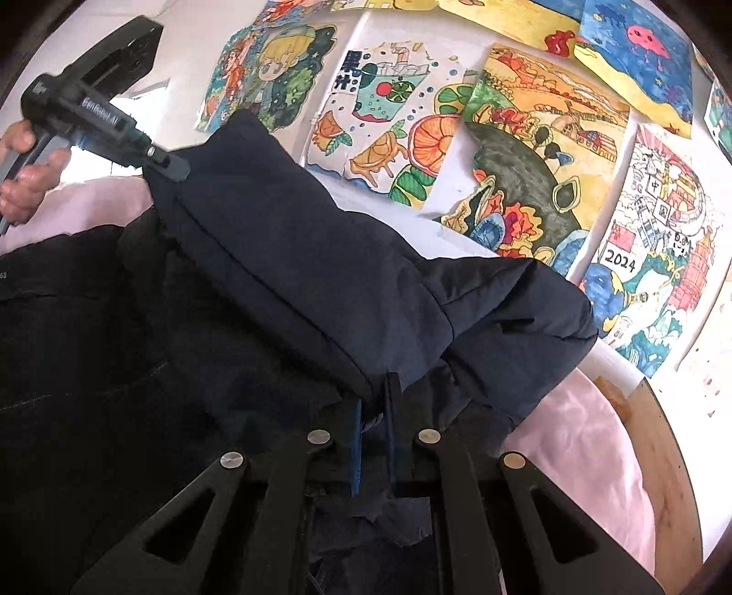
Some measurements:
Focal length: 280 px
[INFO] pixel (523,272) depth value: 16.6 centimeters
[INFO] depth of pixel (487,294): 16.0 centimeters
[INFO] distance camera to pixel (513,206): 36.5 centimeters
[INFO] pixel (517,94) observed depth: 28.5 centimeters
[INFO] depth margin pixel (332,127) over pixel (364,520): 30.4 centimeters
[INFO] pixel (381,159) depth: 42.3 centimeters
